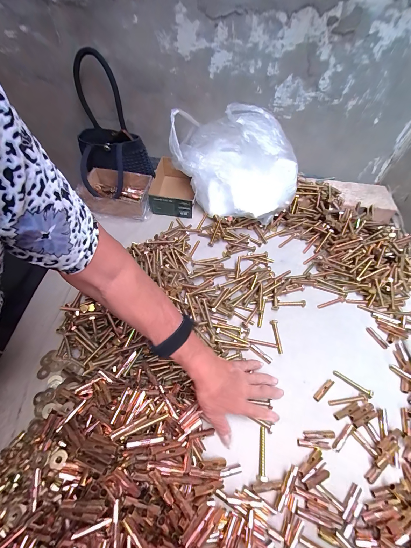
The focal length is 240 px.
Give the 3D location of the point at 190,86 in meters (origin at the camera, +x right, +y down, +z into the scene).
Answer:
(-0.033, -0.428, 0.541)

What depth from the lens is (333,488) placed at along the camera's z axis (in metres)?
0.34

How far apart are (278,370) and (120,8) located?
2.437 ft

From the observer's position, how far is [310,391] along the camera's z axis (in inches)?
16.45

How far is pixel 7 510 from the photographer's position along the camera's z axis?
0.953ft

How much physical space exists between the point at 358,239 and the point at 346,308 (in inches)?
7.41

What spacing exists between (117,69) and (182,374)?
676mm

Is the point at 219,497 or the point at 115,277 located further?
the point at 219,497

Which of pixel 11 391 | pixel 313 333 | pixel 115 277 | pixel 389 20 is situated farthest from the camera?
pixel 389 20

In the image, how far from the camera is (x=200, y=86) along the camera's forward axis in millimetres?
538

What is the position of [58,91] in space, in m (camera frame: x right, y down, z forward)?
(-0.350, -0.433, 0.562)

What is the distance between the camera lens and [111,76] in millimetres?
510

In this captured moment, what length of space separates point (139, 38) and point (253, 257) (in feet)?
1.70

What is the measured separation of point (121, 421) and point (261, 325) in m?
0.30

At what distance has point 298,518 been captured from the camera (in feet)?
1.04

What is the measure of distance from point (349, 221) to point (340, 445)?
1.663ft

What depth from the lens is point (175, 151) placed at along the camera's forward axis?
0.53 metres

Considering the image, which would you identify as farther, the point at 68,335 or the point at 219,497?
the point at 68,335

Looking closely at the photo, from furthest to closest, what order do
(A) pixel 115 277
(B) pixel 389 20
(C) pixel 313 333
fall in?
(B) pixel 389 20, (C) pixel 313 333, (A) pixel 115 277

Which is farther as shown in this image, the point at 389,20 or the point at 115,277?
the point at 389,20

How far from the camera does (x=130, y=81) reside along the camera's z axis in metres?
0.56

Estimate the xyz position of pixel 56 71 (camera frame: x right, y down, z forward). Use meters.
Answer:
(-0.337, -0.456, 0.535)

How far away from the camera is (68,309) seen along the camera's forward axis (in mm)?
445
